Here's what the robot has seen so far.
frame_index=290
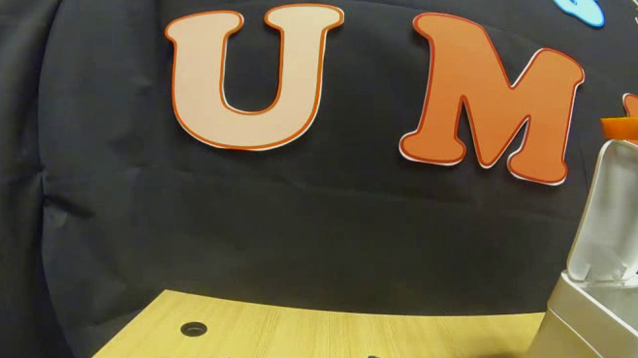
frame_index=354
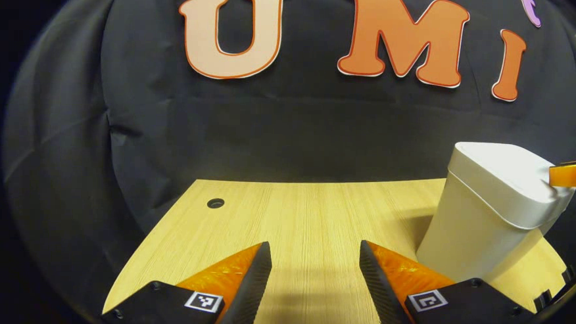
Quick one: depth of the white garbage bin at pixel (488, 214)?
Its depth is about 16.5 centimeters.
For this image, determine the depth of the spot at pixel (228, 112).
Somewhere near 52.5 centimeters.
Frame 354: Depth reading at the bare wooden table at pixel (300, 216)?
51.6 centimeters, roughly.
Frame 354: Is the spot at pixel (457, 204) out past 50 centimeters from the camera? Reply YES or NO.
NO
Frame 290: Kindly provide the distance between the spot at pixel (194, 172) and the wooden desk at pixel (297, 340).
~39.4 centimeters
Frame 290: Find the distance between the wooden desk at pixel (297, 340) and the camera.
Maybe 47.9 centimeters.
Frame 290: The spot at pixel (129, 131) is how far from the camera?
Close to 50.0 centimeters.
